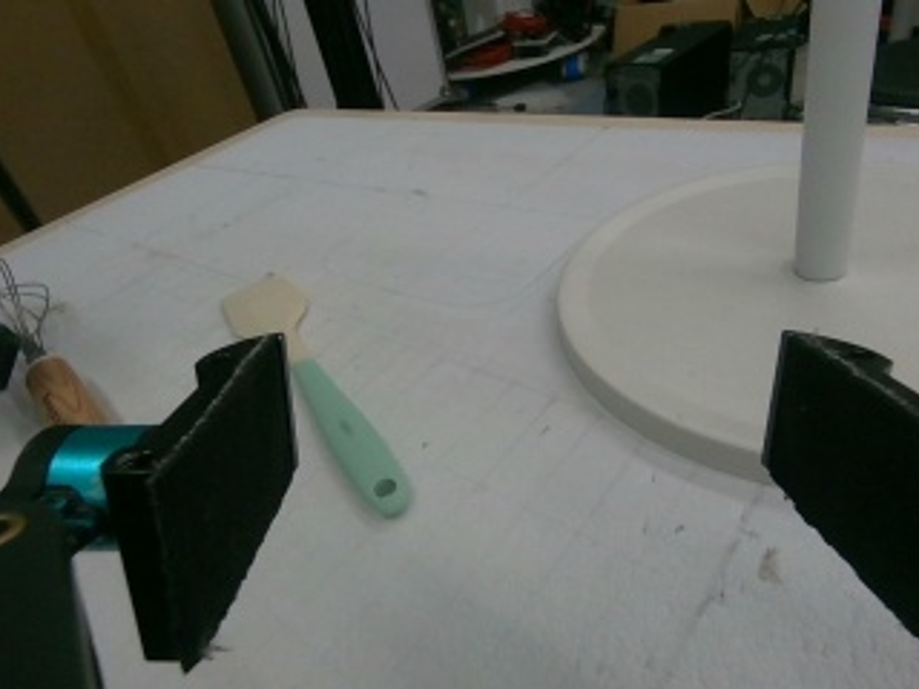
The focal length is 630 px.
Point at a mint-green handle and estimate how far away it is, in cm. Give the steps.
Location: (360, 452)
Edge pixels: (331, 448), (370, 423)
Size in the image = sqrt((370 - 331)^2 + (448 - 423)^2) = 46 px
Real size: about 1.7 cm
Depth = focal length * real size / size in the image = 630 * 1.7 / 46 = 23.3 cm
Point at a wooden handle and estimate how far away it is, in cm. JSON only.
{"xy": [61, 394], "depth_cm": 28.3}
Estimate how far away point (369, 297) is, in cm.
33.1
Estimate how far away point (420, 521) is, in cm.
20.4
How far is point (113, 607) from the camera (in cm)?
20.3
